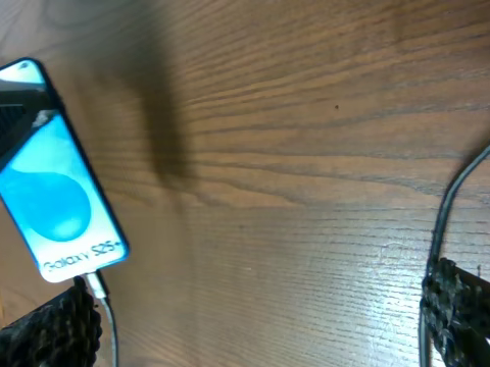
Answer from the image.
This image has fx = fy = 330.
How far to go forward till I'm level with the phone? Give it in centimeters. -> 14.1
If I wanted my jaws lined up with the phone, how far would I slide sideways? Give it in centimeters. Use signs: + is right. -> -14.6
